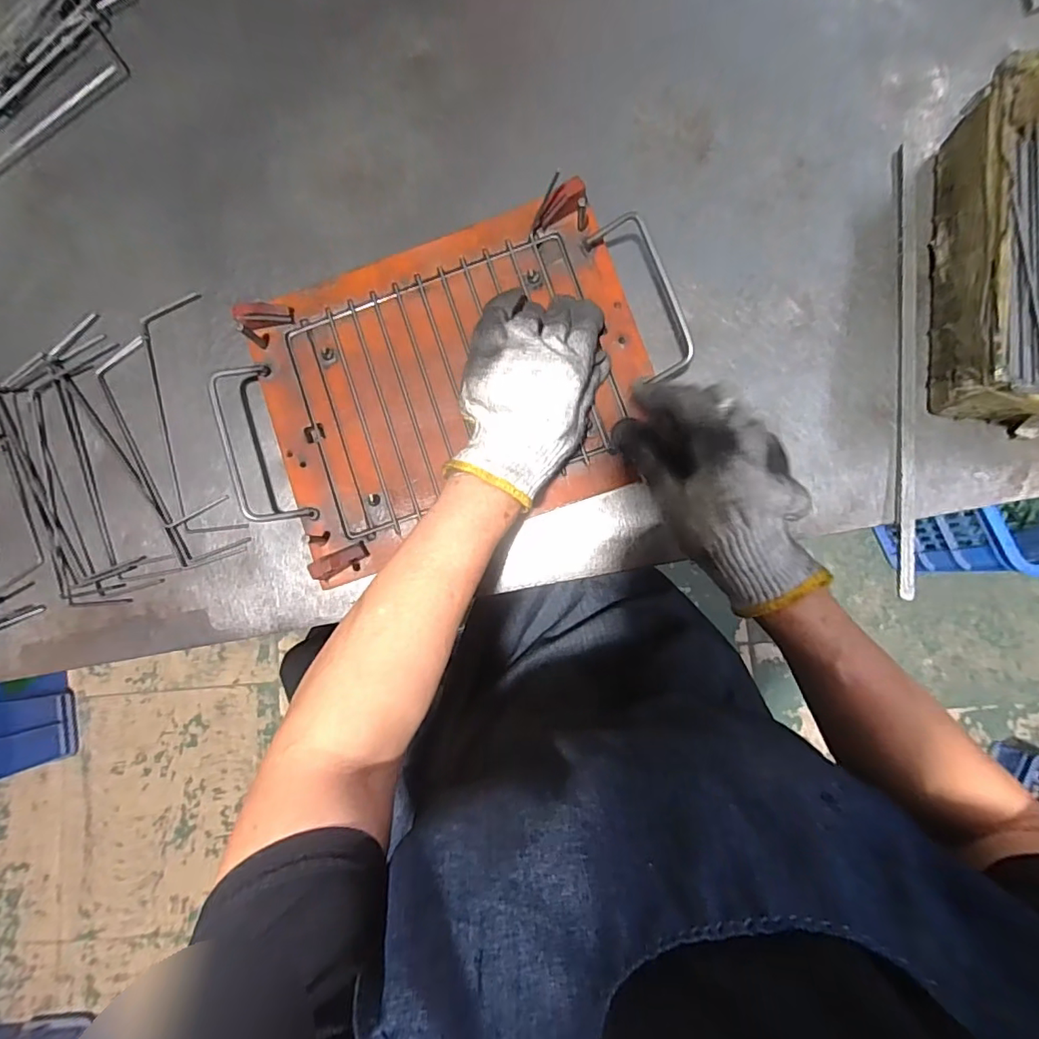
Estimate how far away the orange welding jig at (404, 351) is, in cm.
42.2
